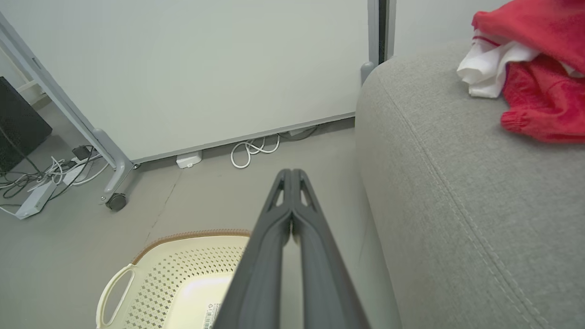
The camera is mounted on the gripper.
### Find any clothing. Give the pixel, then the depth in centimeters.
(537, 80), 19.6 centimetres

